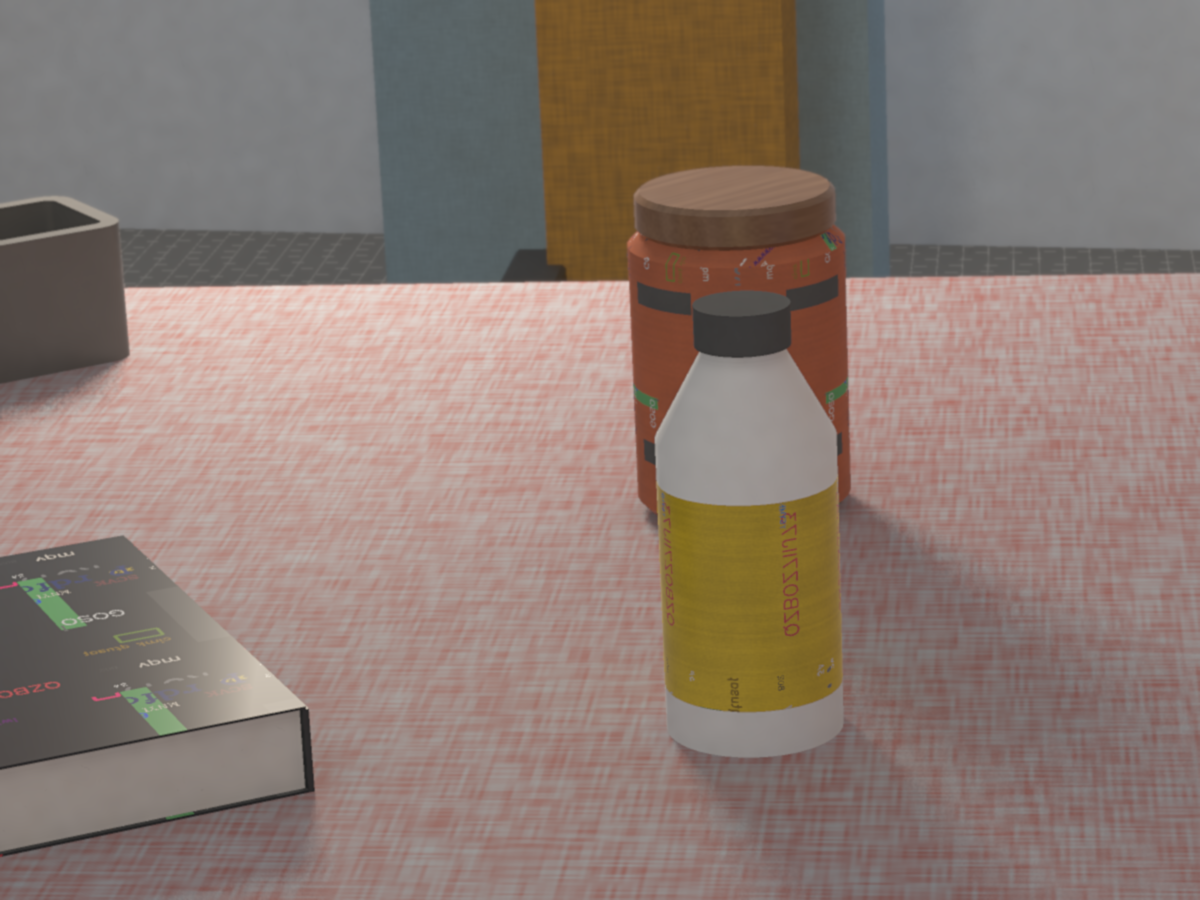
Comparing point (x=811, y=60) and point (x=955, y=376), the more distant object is point (x=811, y=60).
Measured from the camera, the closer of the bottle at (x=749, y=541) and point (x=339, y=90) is the bottle at (x=749, y=541).
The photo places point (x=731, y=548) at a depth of 1.09 meters.
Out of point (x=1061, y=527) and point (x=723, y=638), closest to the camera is point (x=723, y=638).
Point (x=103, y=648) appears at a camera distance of 1.15 meters.
